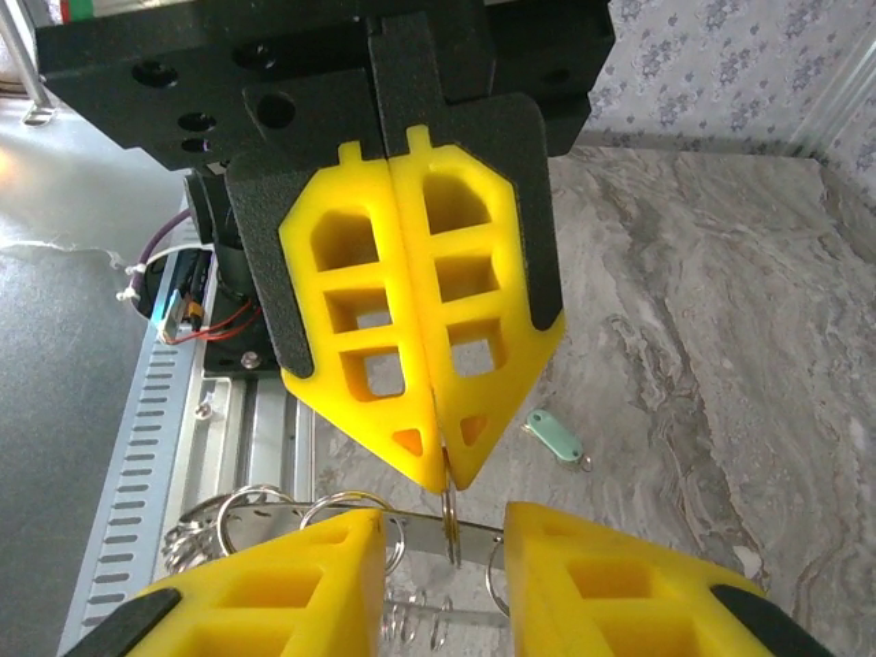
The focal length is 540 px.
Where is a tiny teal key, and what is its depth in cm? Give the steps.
Pixel: (542, 424)
Opposite edges: (529, 413), (590, 468)
Apparent size = sqrt((590 - 529)^2 + (468 - 413)^2) = 82 px
True size: about 5.9 cm
Depth = focal length * true size / apparent size = 540 * 5.9 / 82 = 38.9 cm
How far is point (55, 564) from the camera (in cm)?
30.5
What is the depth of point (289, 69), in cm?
8.9
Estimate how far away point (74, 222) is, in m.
0.483
